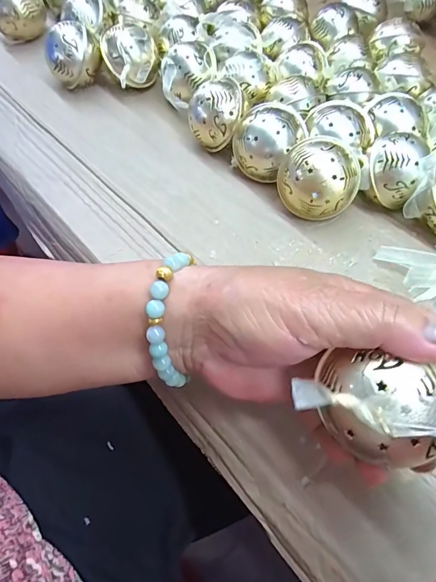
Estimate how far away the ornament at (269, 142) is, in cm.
33.7
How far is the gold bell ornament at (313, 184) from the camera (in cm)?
31.2
